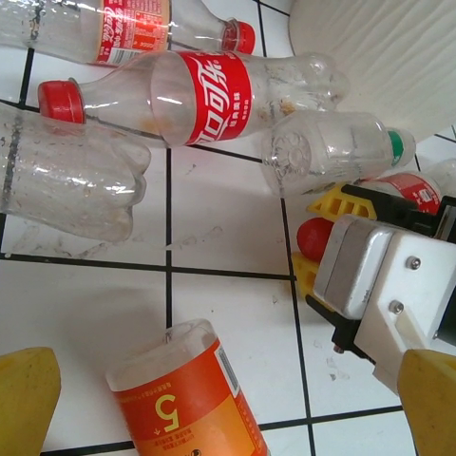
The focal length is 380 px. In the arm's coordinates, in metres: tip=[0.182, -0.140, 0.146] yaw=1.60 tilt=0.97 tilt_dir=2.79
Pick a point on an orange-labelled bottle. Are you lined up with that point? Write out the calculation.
Orange-labelled bottle: pixel (192, 400)
Spot straight below the gripper: (131, 377)
Gap right in the picture ≈ 0.025 m
Gap up in the picture ≈ -0.009 m
Picture right, in the arm's axes = (cos(yaw), sin(yaw)) = (cos(1.60), sin(1.60)) = (-0.029, 1.000)
Picture up, in the arm's axes = (-sin(yaw), cos(yaw)) = (-1.000, -0.029)
Move = gap right * picture right + gap up * picture up = 0.025 * (-0.029, 1.000) + (-0.009) * (-1.000, -0.029) = (0.008, 0.025) m
Goal = tip + move = (0.182, -0.140) + (0.008, 0.025) = (0.190, -0.115) m
Distance to move = sqrt(0.008^2 + 0.025^2) = 0.026 m
Lined up (within 0.02 m)? 0.026 >= 0.02, so no
